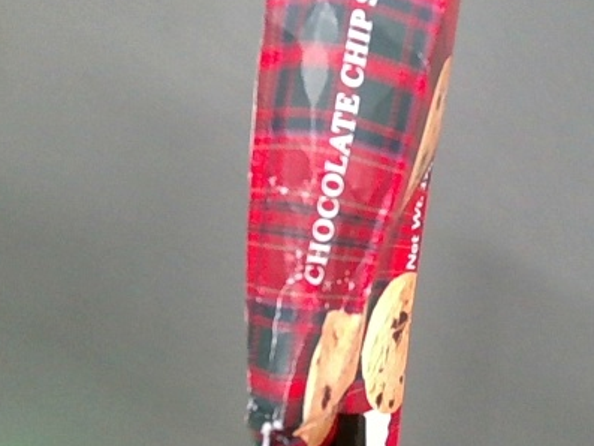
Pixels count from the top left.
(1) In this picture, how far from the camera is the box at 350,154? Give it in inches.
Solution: 4.1in
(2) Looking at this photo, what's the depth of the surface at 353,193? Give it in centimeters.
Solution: 10.6cm
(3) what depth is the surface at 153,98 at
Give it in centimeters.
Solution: 53.1cm
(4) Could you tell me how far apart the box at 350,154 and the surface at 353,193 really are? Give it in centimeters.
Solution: 0.7cm
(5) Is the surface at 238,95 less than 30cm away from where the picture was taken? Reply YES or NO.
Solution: NO
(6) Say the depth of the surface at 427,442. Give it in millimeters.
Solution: 469mm
